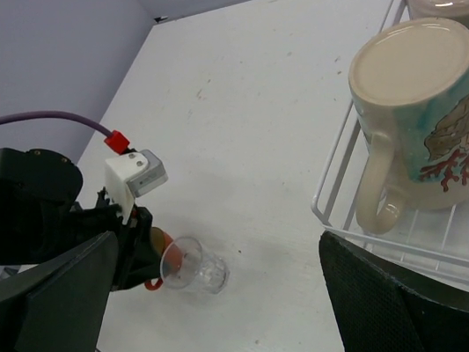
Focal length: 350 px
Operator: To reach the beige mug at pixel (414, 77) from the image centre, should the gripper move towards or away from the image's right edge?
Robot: Towards.
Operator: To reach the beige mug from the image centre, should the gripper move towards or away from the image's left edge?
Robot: Away from.
